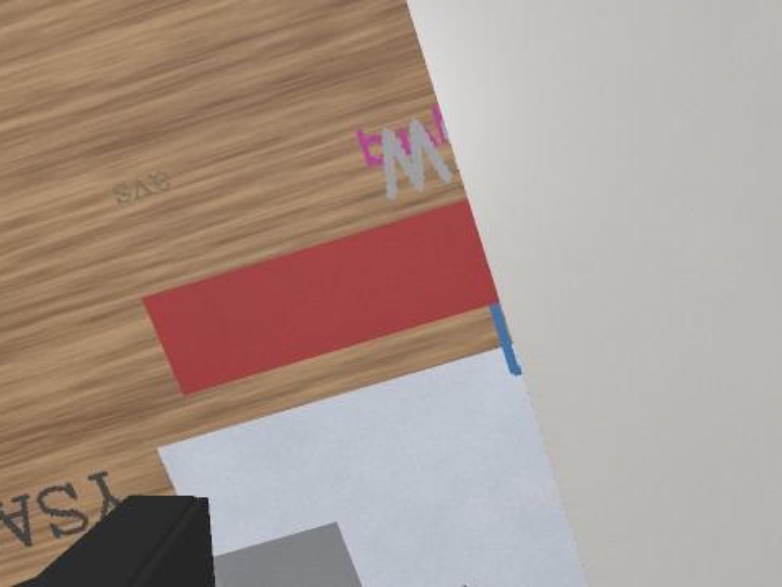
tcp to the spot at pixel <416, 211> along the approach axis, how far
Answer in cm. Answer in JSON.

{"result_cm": 8.9}

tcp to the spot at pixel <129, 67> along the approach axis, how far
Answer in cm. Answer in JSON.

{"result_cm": 8.5}

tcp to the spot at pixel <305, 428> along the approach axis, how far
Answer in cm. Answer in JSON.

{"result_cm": 8.9}

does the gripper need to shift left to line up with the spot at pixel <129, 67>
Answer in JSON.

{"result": true}

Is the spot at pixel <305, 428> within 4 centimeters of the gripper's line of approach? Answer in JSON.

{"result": false}

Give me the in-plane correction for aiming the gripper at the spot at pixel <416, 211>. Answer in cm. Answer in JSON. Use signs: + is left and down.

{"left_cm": 3.0, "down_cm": -3.5}

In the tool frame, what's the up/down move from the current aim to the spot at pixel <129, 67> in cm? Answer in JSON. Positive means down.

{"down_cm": -6.5}

